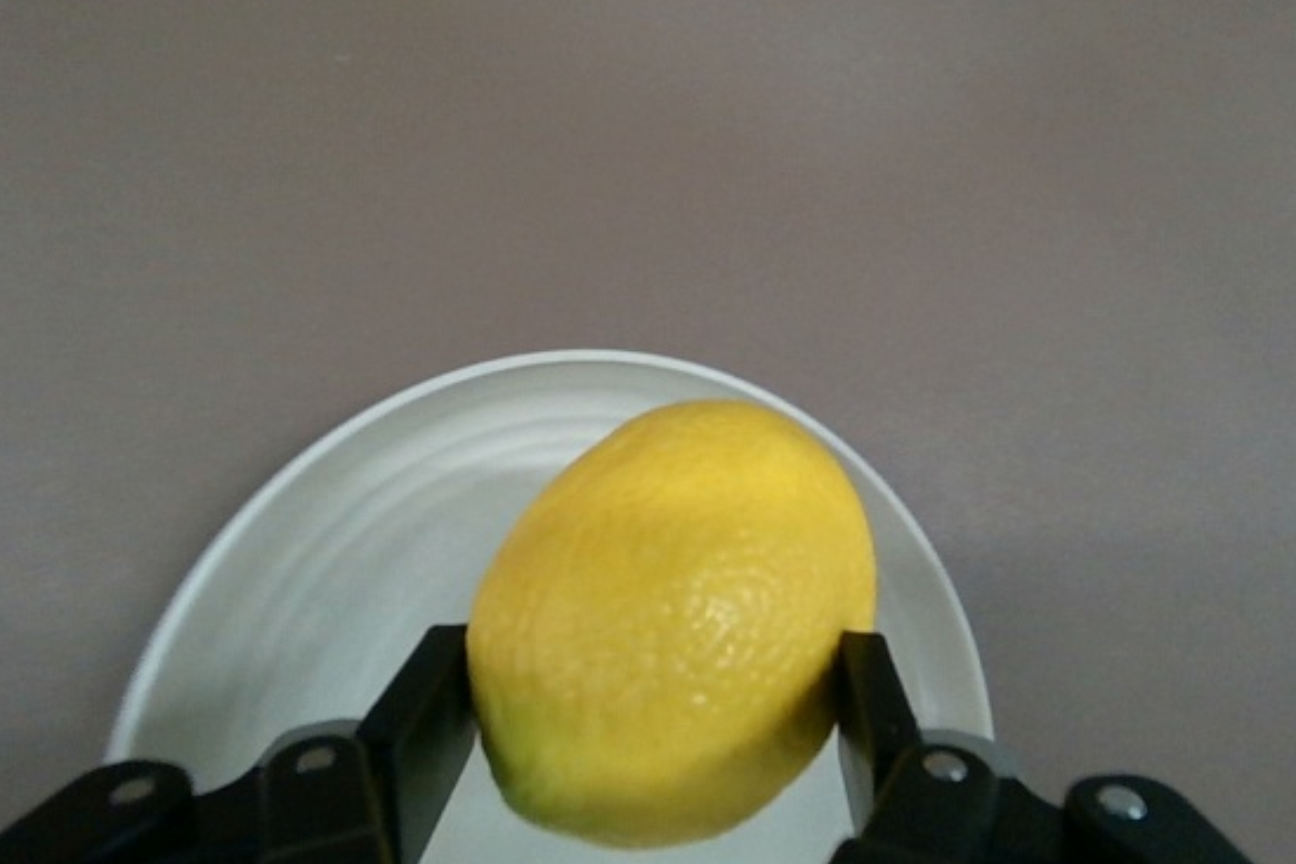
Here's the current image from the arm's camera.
Q: to bring the plate at (x=362, y=548) to the lemon at (x=662, y=612), closer to camera or farther from camera?
A: Closer
Q: Toward which side of the frame must the lemon at (x=662, y=612) be moved to get to the plate at (x=362, y=548)? Say left or right.
A: Left
Q: Is the width of the lemon at (x=662, y=612) greater than 3 centimetres?
A: Yes
